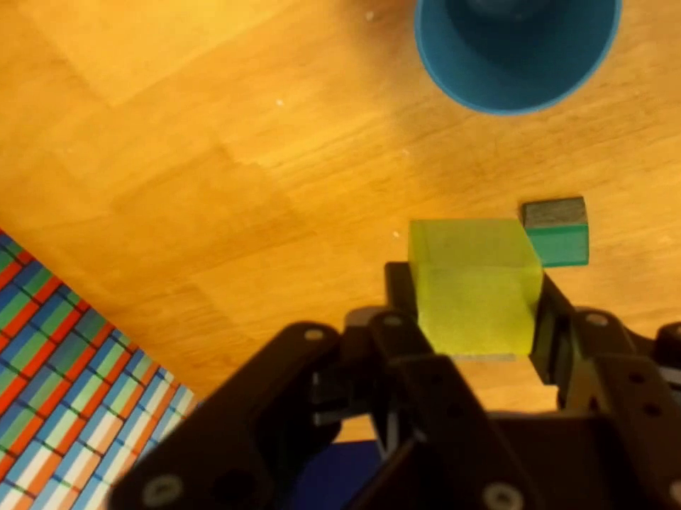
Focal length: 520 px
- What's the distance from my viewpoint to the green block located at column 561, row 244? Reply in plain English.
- The distance from the camera to the green block located at column 561, row 244 is 13.1 inches.
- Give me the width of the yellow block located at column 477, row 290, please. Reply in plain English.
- The yellow block located at column 477, row 290 has a width of 1.4 inches.
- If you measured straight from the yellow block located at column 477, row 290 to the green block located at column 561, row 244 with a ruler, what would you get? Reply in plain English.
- In the real scene, the yellow block located at column 477, row 290 and the green block located at column 561, row 244 are separated by 8.3 inches, point to point.
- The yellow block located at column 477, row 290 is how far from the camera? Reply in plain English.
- In this image, the depth of the yellow block located at column 477, row 290 is roughly 5.7 inches.
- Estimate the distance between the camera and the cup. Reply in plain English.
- The z-distance from the camera to the cup is 8.9 inches.
